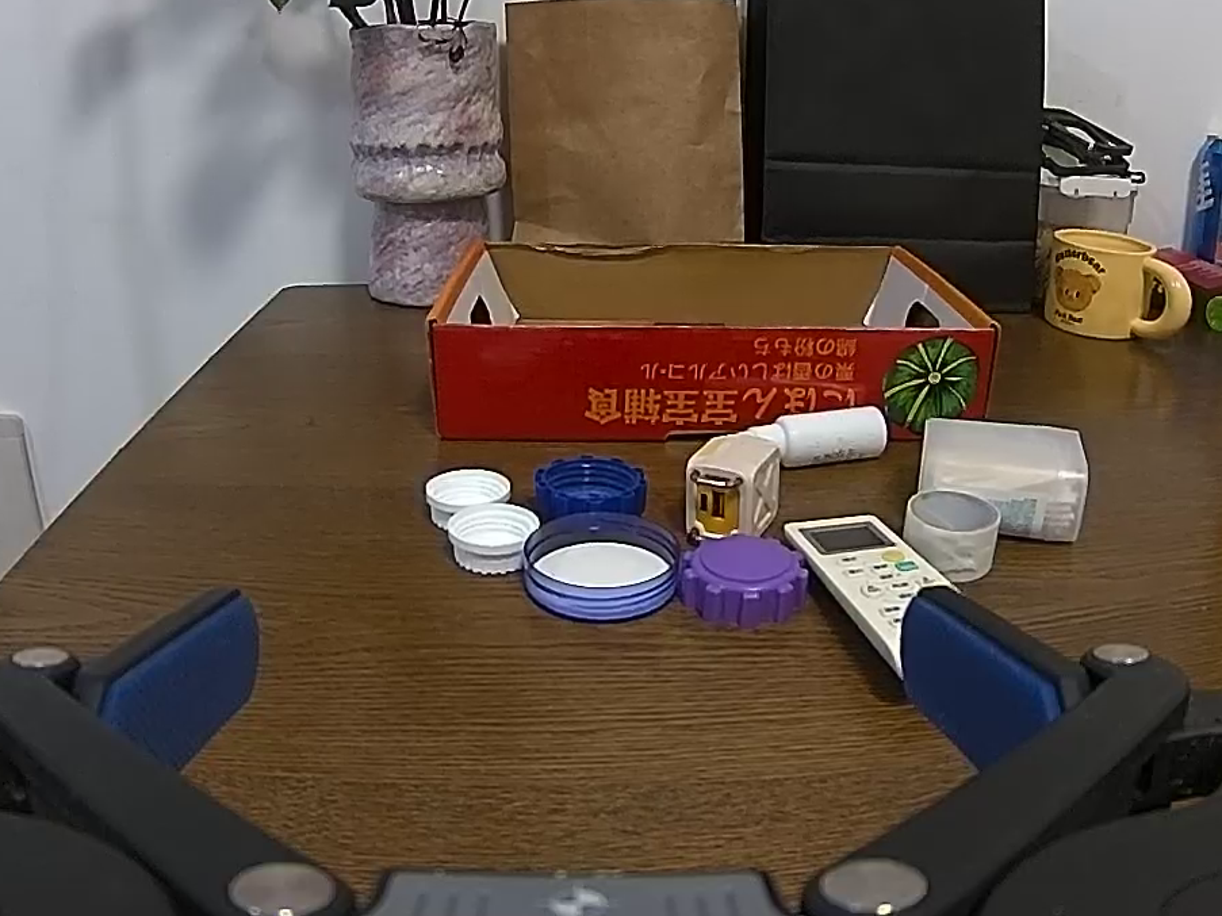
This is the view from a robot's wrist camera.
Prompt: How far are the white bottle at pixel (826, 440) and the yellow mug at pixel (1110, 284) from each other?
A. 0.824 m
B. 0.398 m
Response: B. 0.398 m

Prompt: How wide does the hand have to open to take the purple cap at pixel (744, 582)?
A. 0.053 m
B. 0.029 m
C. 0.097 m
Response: A. 0.053 m

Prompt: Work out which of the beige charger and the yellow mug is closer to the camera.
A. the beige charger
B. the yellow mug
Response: A. the beige charger

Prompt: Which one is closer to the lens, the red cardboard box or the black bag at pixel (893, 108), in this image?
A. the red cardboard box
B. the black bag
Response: A. the red cardboard box

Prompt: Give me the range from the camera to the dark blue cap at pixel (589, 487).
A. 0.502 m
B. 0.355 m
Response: A. 0.502 m

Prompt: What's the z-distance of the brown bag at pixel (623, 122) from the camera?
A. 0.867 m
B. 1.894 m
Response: A. 0.867 m

